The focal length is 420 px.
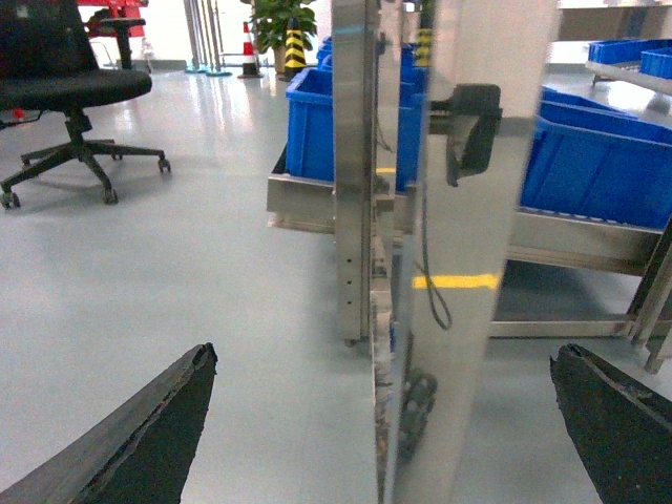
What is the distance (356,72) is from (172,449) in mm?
644

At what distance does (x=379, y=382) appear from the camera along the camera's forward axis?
1.980 feet

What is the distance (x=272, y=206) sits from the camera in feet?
2.71

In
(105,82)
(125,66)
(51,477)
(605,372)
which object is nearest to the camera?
(51,477)

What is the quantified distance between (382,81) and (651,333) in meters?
0.75

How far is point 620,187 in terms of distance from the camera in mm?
843

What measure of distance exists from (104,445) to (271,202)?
2.534 ft

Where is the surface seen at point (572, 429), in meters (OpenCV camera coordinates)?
(0.051, 0.037, 0.093)

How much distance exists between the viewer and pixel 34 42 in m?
1.65

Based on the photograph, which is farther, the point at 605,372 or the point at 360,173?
the point at 360,173

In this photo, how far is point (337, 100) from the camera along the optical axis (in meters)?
0.66

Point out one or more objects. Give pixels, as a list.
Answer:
- shiny steel post [462, 243]

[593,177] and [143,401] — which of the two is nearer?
[143,401]

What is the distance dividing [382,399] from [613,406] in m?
0.53

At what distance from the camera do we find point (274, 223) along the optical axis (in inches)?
34.43

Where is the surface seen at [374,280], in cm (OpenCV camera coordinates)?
(5.6, 3.4, 75.9)

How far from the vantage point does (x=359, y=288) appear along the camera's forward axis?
0.83 metres

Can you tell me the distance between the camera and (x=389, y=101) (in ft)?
1.97
